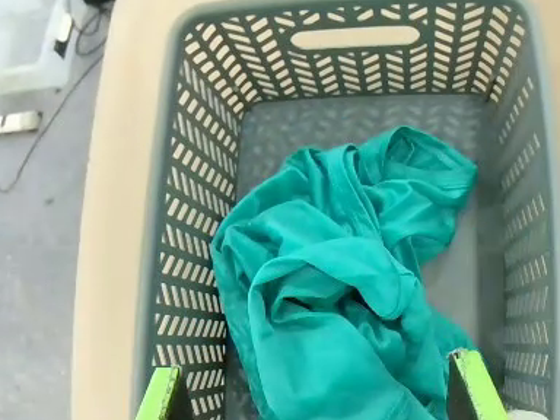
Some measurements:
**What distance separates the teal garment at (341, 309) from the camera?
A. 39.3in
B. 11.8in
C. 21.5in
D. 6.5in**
B

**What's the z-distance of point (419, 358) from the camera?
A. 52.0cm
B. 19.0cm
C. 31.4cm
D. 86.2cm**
C

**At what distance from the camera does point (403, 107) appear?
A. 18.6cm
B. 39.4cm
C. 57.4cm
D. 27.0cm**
B

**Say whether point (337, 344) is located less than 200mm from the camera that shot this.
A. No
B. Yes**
A

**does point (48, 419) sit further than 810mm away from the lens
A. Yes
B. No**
A

